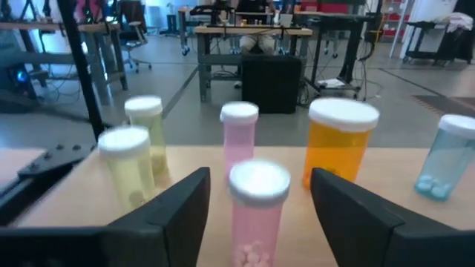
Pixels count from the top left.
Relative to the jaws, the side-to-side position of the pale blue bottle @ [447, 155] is 5 in to the right.
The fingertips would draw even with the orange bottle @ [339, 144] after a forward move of 2 in.
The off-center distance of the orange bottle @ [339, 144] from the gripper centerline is 2 in to the right.
